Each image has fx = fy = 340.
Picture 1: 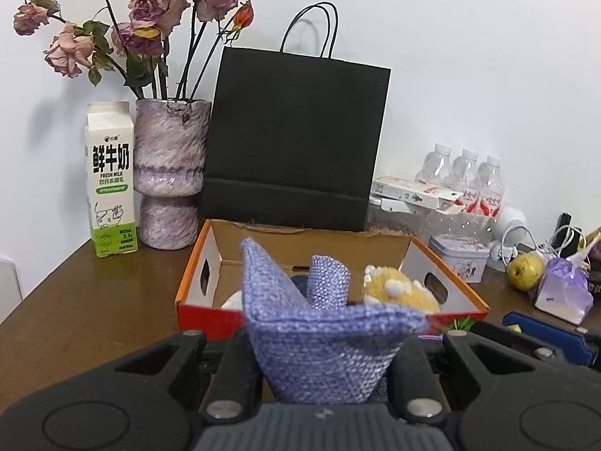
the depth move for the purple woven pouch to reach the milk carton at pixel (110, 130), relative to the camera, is farther
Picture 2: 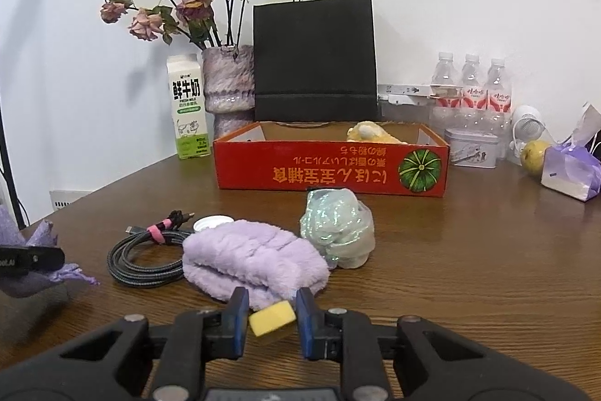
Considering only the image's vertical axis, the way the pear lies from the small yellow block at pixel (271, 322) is up.
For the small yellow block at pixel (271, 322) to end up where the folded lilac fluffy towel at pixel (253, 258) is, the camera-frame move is 1.2 cm left, 1.0 cm up and 10.4 cm forward.
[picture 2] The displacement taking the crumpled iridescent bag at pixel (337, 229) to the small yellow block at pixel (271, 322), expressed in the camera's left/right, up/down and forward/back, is 5.0 cm left, 2.7 cm down and 14.0 cm back.
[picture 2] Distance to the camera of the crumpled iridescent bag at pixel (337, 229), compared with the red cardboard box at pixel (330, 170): closer.
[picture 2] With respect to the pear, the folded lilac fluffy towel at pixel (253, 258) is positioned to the left in the frame.
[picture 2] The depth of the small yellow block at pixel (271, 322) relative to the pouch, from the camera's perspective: closer.
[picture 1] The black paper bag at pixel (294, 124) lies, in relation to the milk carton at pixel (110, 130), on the right side of it in the image.
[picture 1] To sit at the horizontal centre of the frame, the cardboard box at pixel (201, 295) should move right.
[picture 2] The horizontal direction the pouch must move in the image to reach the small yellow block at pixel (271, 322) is right.
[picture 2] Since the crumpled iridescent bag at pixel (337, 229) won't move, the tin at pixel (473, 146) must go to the left in the image to meet it.
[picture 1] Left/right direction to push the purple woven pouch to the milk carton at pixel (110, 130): left.
